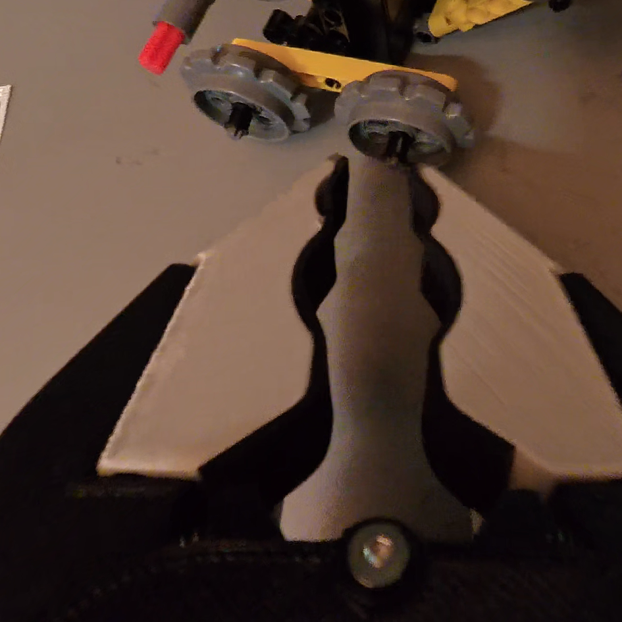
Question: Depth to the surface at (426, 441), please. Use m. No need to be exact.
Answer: Around 0.08 m

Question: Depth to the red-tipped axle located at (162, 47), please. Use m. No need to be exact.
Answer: Around 0.10 m

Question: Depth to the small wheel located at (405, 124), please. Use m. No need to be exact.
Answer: Around 0.13 m

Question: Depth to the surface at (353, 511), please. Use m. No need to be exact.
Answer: Around 0.15 m

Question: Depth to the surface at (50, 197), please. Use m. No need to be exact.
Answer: Around 0.19 m

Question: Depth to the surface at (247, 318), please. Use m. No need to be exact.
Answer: Around 0.09 m

